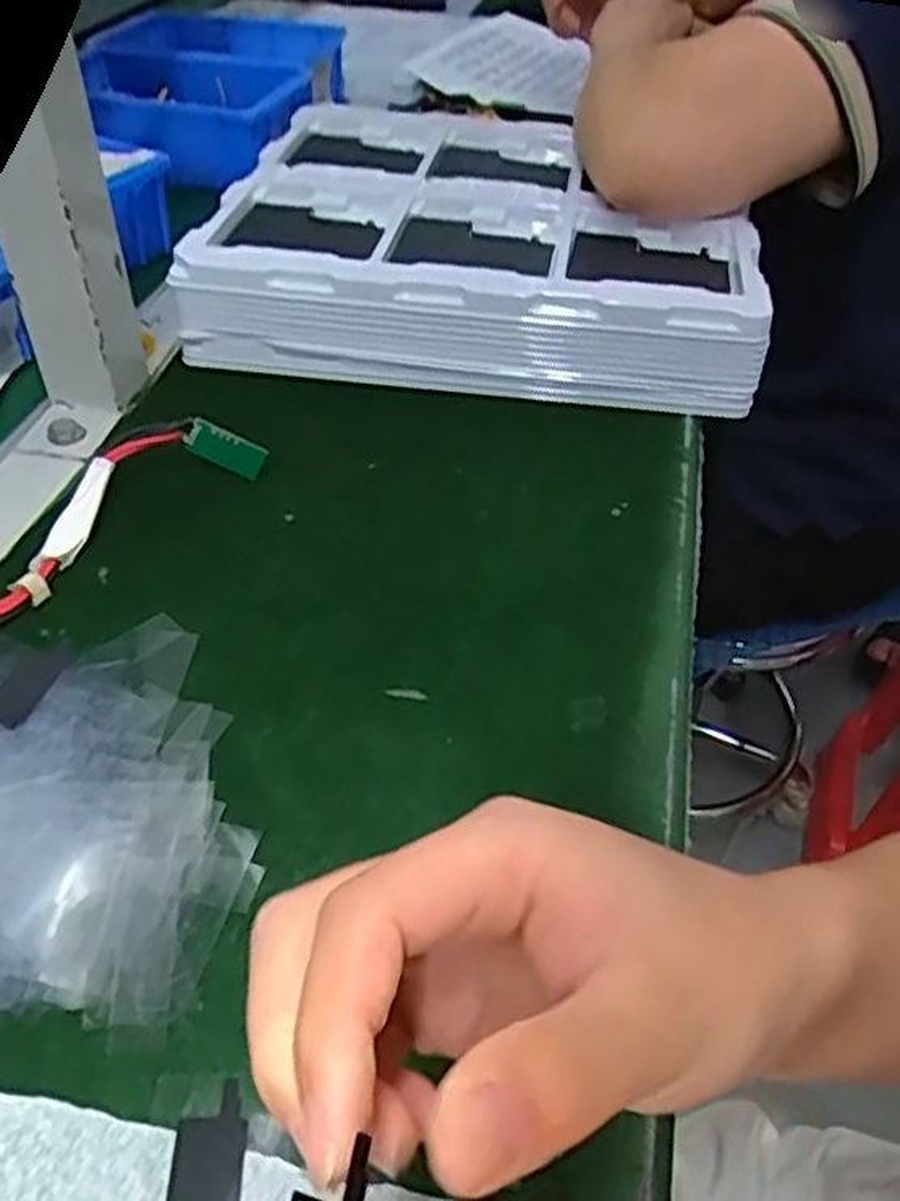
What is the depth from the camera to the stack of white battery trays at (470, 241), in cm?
58.3
